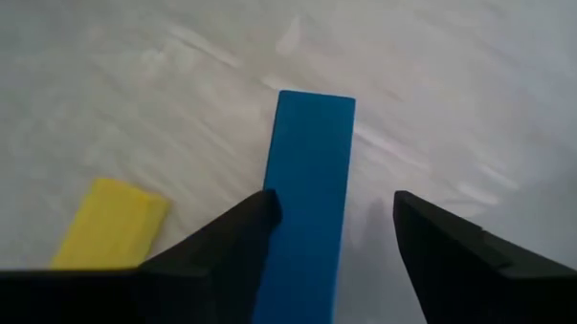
**Question:** Is the yellow block @ (120, 215) hovering to the left of the claw? Reply YES or NO.
**Answer:** YES

**Question:** Does the distance between the long blue block @ (309, 156) and the gripper's forward line stay within 40 millimetres? Reply YES or NO.
**Answer:** YES

**Question:** If the yellow block @ (120, 215) were slid to the long blue block @ (309, 156), which way would it move in the image, down or up?
**Answer:** up

